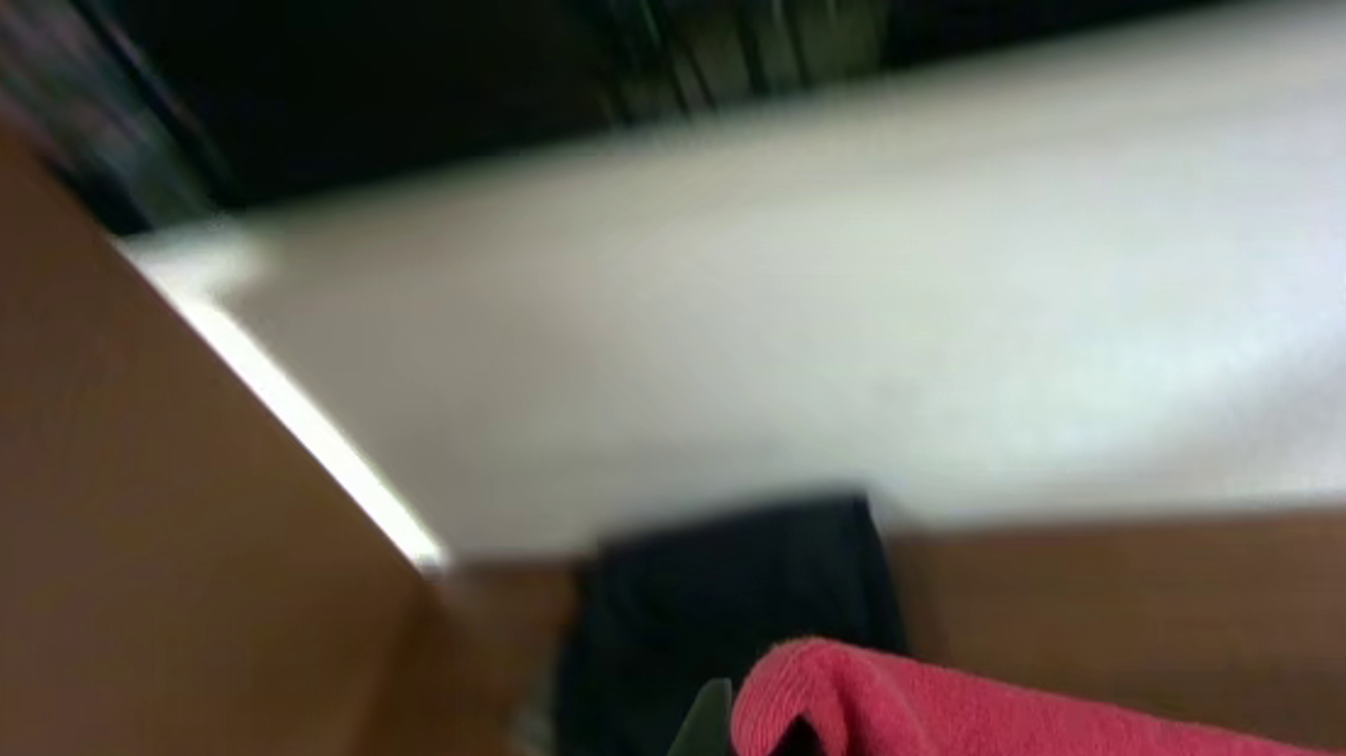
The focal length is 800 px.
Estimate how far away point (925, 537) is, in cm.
74.3
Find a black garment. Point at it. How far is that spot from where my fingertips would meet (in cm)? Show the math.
Where the fingertips would meet: at (748, 721), depth ≈ 9.5 cm
Black garment: at (701, 593), depth ≈ 67.0 cm
Forward = object depth − fingertip depth = 67.0 − 9.5 = 57.5 cm
Right of the fingertips ≈ -4.6 cm
Down from the fingertips ≈ 9.5 cm
Distance = √(forward² + right² + down²) = √(57.5² + (-4.6)² + 9.5²) = 58.5 cm
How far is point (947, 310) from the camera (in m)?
0.556
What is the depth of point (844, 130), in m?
0.473
